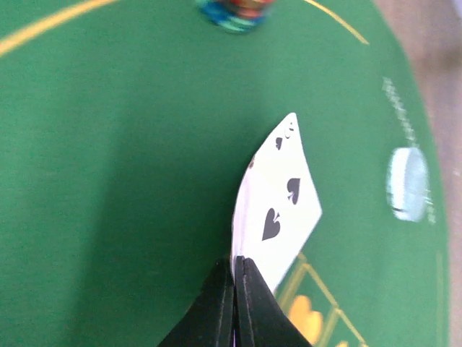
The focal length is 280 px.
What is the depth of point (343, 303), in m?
0.17
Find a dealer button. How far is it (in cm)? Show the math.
Pixel: (407, 183)
Edge pixels: (407, 147), (407, 220)
Size in pixels = 220 − 147 = 73 px
Physical size ≈ 5.8 cm
Distance = focal length × physical size / size in pixels = 280 × 5.8 / 73 = 22.2 cm
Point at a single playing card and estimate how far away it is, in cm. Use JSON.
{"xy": [277, 207], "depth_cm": 13.4}
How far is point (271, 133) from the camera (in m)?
0.13
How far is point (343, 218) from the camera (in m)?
0.17
